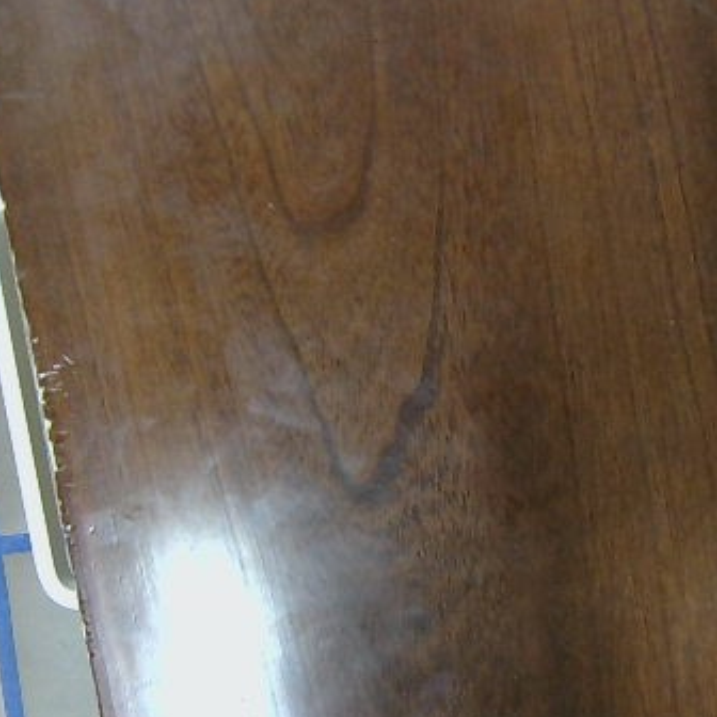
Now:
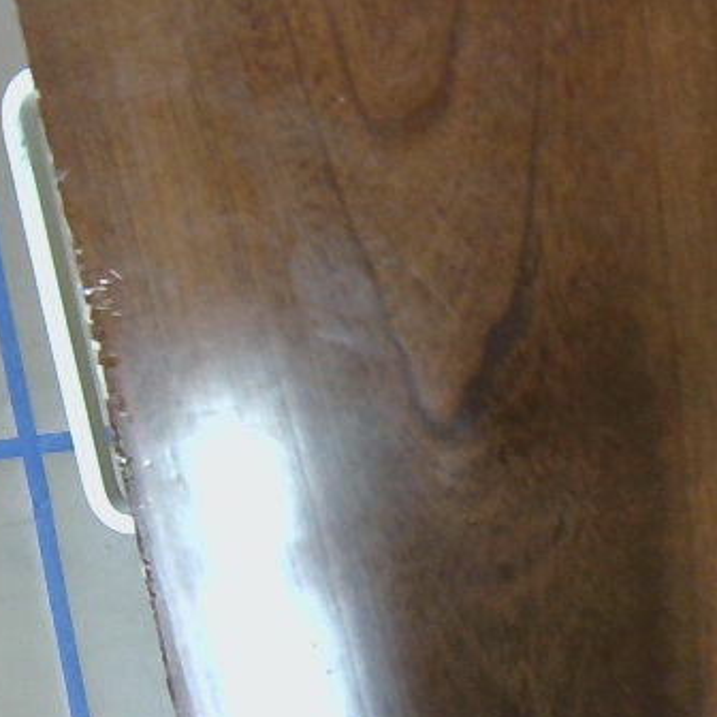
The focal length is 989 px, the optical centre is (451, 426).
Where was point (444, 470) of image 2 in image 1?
[363, 530]
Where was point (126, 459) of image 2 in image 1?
[71, 527]
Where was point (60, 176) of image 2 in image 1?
[21, 274]
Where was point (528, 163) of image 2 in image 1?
[433, 256]
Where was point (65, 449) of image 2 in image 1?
[23, 550]
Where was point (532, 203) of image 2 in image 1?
[437, 291]
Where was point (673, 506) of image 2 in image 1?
[573, 559]
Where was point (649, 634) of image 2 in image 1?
[557, 681]
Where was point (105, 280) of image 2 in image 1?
[58, 365]
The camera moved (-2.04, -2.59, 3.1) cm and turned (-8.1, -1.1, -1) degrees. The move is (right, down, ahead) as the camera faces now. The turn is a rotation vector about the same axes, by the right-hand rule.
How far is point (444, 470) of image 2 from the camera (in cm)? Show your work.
In image 1: (363, 530)
Lens distortion: small
With the camera's turn undone = (363, 530) rotated by (8.1, 1.1, 1) degrees = (382, 388)
Disparity in y = 388 - 470 = -82 px
Pixels from centre = 388 - 426 = -38 px
Depth = (focal length · move down - pixels from centre · move ahead) / disparity = (989 · (-2.59) - (-38) · 3.1) / (-82) = (-2561.51 - (-117.8)) / (-82) = -2443.71 / (-82) = 29.8 cm
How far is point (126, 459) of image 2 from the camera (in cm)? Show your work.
In image 1: (71, 527)
Lens distortion: small
With the camera's turn undone = (71, 527) rotated by (8.1, 1.1, 1) degrees = (94, 380)
Disparity in y = 380 - 459 = -79 px
Pixels from centre = 380 - 426 = -46 px
Depth = (focal length · move down - pixels from centre · move ahead) / disparity = (989 · (-2.59) - (-46) · 3.1) / (-79) = (-2561.51 - (-142.6)) / (-79) = -2418.91 / (-79) = 30.6 cm
